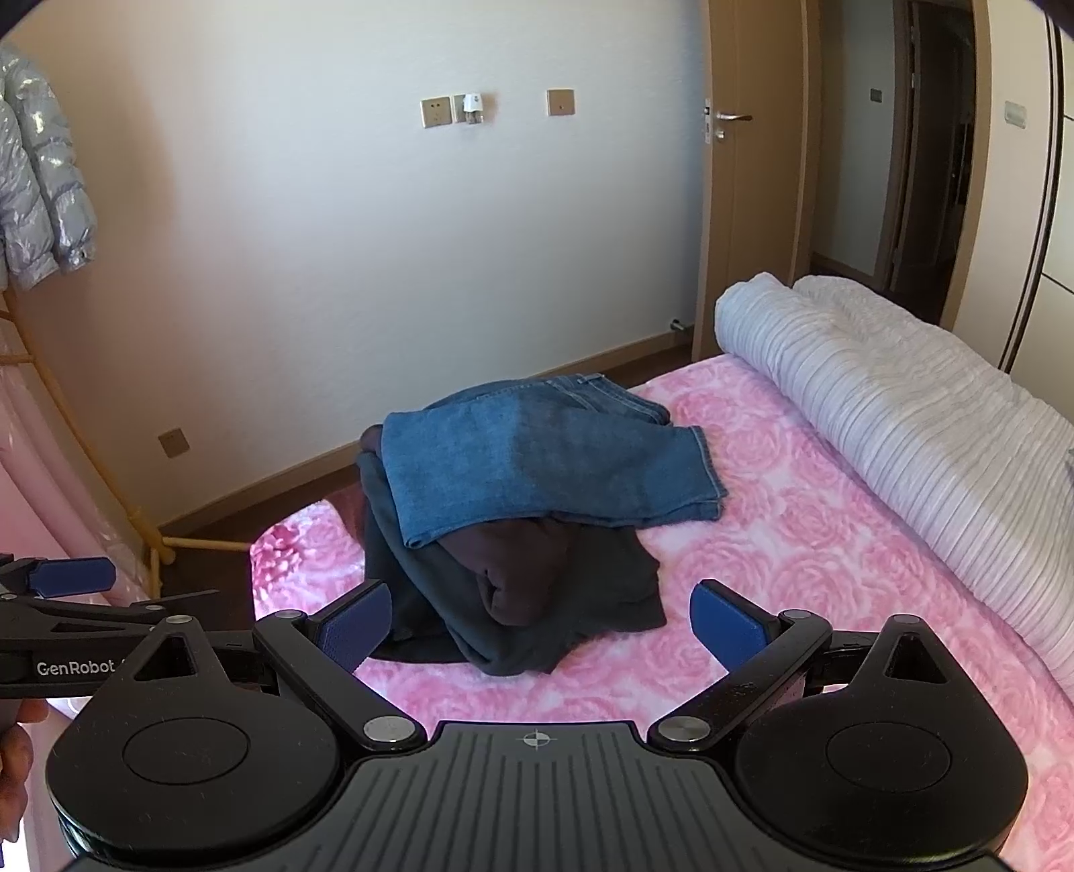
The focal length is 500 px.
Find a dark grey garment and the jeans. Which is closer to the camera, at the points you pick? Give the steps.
Dark grey garment: pixel (605, 588), depth ≈ 50.0 cm
Jeans: pixel (579, 449), depth ≈ 60.7 cm
Compare the depths: 50.0 < 60.7
Closer to the camera: dark grey garment
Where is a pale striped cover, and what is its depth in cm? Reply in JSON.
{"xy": [960, 449], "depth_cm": 43.8}
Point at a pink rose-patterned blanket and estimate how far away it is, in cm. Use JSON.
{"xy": [803, 534], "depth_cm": 52.4}
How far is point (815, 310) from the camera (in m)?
0.663
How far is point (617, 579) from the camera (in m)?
0.508
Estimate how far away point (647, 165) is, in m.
1.152
